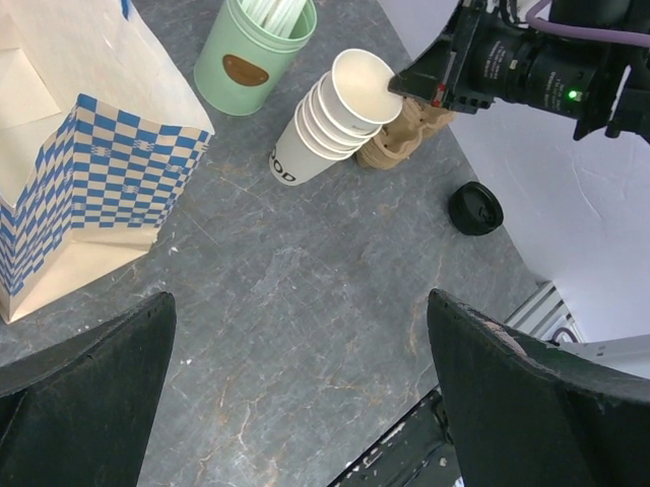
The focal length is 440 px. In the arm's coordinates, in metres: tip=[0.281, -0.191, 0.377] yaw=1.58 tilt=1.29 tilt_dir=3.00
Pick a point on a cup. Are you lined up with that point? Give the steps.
Cup: pixel (359, 100)
Going straight down, the gripper lands at: (141, 378)
Gap right in the picture ≈ 0.168 m
Gap up in the picture ≈ 0.285 m
Picture right, in the arm's axes = (cos(yaw), sin(yaw)) = (cos(1.58), sin(1.58)) = (-0.009, 1.000)
Picture up, in the arm's axes = (-sin(yaw), cos(yaw)) = (-1.000, -0.009)
Move = gap right × picture right + gap up × picture up = 0.168 × (-0.009, 1.000) + 0.285 × (-1.000, -0.009) = (-0.287, 0.165) m
Goal = tip + move = (0.281, -0.191) + (-0.287, 0.165) = (-0.006, -0.026) m
Length of the move = √((-0.287)² + 0.165²) = 0.331 m
Lined up (within 0.02 m)? 0.331 ≥ 0.02, so no
